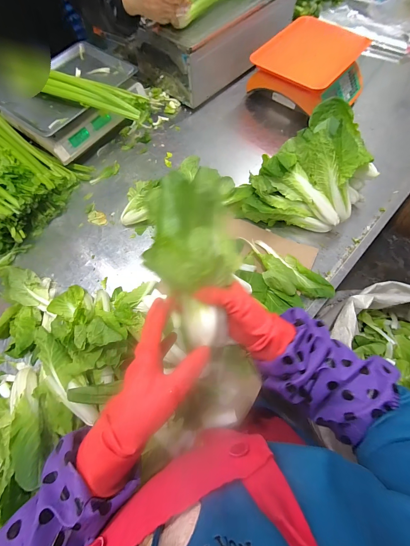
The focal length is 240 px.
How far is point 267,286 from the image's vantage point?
1.703 feet

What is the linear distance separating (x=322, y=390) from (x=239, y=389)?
193mm

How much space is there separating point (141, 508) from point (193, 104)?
2.893 feet

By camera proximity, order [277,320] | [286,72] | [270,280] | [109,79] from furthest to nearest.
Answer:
1. [109,79]
2. [286,72]
3. [270,280]
4. [277,320]

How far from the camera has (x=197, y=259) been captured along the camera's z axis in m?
0.30

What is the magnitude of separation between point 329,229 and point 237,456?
1.685ft

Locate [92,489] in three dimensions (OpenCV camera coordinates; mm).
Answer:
(-101, 193, 215)

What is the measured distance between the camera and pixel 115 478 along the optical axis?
0.744 feet

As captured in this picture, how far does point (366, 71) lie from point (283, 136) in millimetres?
1010

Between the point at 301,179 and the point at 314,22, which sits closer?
the point at 301,179

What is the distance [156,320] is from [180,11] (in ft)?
2.43

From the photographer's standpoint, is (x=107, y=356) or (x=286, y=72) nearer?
(x=107, y=356)

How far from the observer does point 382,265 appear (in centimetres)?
133.1

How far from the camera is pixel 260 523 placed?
185 millimetres

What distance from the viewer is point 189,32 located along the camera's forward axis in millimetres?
631

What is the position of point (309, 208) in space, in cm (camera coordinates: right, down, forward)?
(24.2, -15.1, 56.1)

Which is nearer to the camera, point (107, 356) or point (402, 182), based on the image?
point (107, 356)

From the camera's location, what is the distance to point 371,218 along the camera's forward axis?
59.8cm

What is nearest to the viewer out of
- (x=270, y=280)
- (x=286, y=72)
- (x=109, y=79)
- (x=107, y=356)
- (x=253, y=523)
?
(x=253, y=523)

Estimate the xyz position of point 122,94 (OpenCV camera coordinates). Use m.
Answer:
(-0.212, -0.455, 0.603)

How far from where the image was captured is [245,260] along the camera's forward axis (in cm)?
57.0

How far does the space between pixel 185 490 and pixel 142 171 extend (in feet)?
2.25

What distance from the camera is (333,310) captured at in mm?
648
